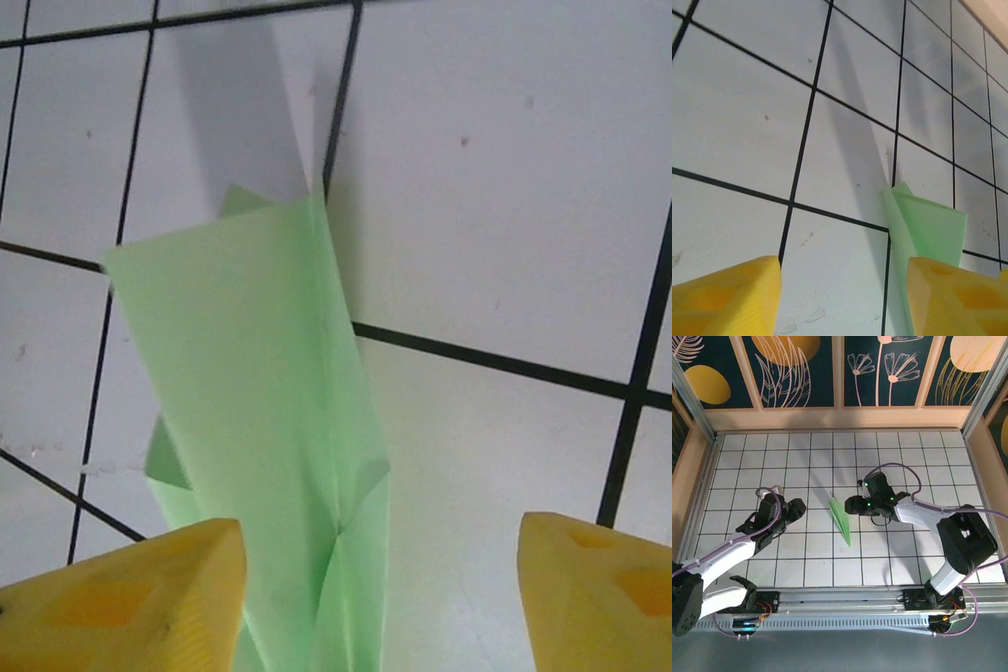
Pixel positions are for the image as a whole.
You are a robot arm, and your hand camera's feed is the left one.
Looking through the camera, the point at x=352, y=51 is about 17.1 centimetres away.
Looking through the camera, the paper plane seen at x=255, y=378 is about 14.1 centimetres away.
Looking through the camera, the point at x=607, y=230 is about 12.9 centimetres away.
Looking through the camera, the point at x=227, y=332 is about 13.6 centimetres away.
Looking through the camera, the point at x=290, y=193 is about 18.3 centimetres away.
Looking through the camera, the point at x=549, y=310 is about 13.6 centimetres away.
